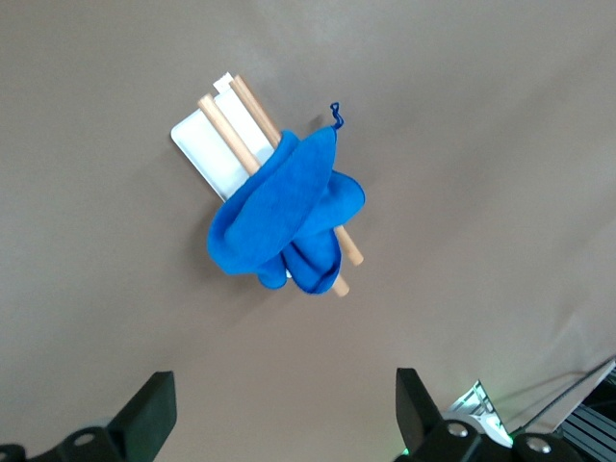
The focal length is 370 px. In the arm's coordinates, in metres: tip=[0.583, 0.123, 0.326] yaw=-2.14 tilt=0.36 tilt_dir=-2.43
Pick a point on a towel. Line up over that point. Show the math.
Towel: at (272, 228)
Where the gripper would land: (226, 261)
Error right in the image: about 0.041 m
Error up in the image: about 0.034 m
Image right, in the arm's axes = (cos(yaw), sin(yaw)) = (cos(-2.14), sin(-2.14)) = (-0.539, -0.842)
Image up, in the arm's axes = (-sin(yaw), cos(yaw)) = (0.842, -0.539)
Move = error right * image right + error up * image up = 0.041 * (-0.539, -0.842) + 0.034 * (0.842, -0.539) = (0.007, -0.053) m
Goal = tip + move = (0.583, 0.123) + (0.007, -0.053) = (0.590, 0.070) m
Distance to move = sqrt(0.007^2 + (-0.053)^2) = 0.053 m
Lined up before the move (within 0.02 m)? 0.053 >= 0.02, so no
